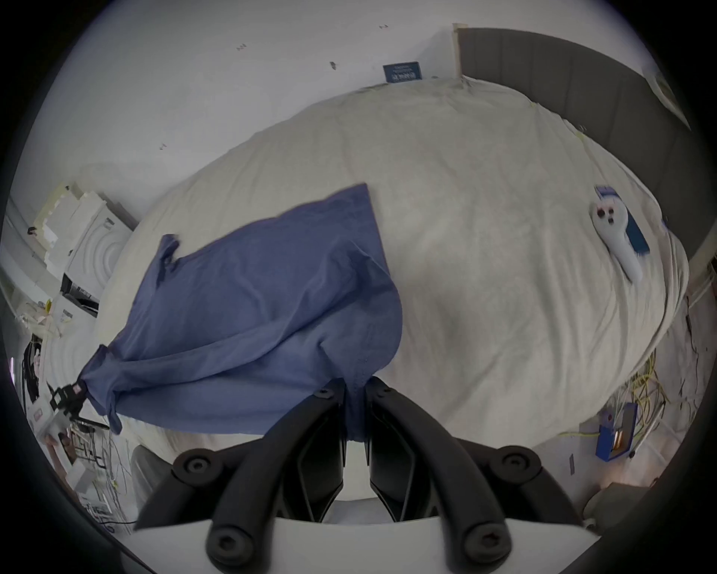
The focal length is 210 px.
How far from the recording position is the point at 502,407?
13.7cm

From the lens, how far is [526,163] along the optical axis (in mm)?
243

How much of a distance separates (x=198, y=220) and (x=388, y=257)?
504mm

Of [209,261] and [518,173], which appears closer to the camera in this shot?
[518,173]

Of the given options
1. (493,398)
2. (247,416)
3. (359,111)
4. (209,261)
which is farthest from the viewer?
(359,111)

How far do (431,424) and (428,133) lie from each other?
18.34 inches

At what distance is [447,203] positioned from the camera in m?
0.249

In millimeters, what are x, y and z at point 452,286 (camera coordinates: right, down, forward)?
(94, -1, 200)

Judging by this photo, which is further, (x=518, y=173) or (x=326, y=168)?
(x=326, y=168)

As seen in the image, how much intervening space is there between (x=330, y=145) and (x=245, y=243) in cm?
29.1

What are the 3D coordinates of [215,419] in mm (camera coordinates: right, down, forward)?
(-176, 162, 188)

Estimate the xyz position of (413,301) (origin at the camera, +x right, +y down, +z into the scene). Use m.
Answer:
(0.054, 0.013, 0.204)

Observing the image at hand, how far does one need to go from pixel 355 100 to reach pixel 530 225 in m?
0.757

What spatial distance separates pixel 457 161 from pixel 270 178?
371 mm

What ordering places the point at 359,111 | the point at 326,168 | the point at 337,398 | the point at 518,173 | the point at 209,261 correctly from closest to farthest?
the point at 337,398, the point at 518,173, the point at 209,261, the point at 326,168, the point at 359,111

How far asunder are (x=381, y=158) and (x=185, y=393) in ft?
1.583

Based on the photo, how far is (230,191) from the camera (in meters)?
0.440

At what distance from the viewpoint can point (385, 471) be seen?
68 millimetres

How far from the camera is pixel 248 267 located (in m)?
0.275

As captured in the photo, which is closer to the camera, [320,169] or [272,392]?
[272,392]

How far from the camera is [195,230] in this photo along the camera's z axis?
39.9 cm

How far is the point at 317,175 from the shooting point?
1.146 ft

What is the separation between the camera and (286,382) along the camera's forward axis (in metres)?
0.193
